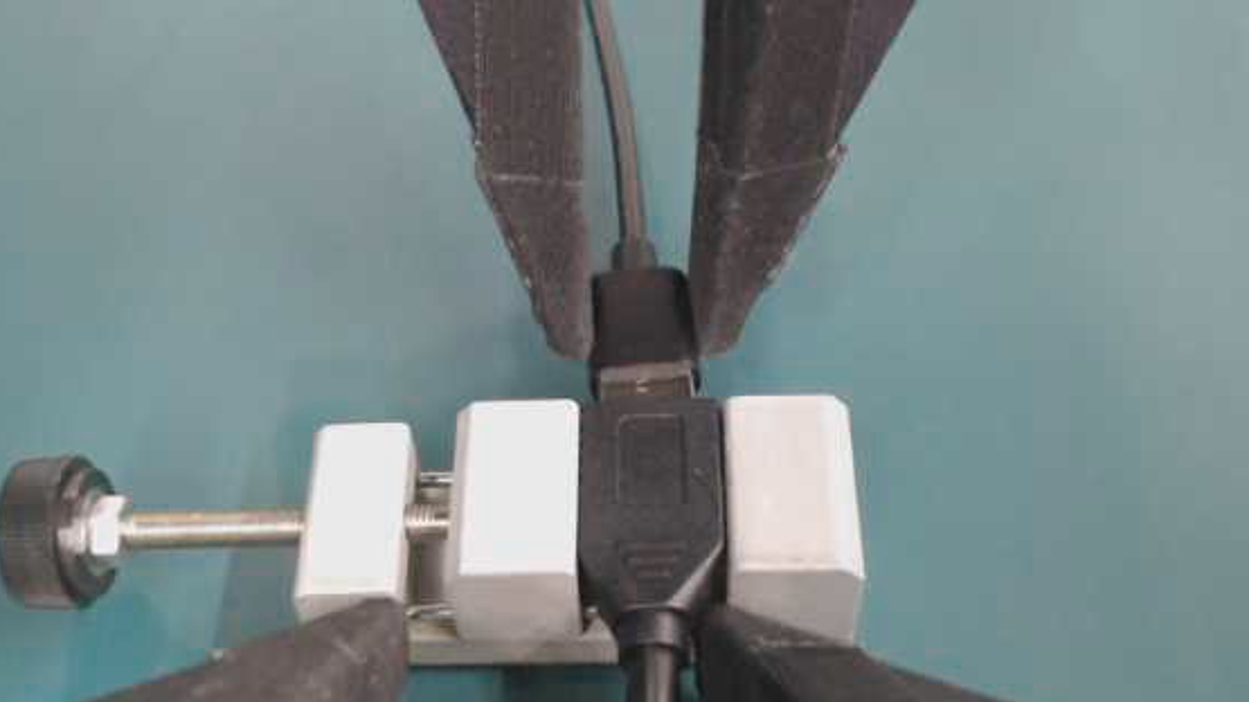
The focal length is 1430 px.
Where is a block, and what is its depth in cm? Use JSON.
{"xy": [795, 550], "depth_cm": 15.7}
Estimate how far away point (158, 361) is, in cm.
20.4
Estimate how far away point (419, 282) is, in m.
0.208
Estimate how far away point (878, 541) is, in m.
0.182
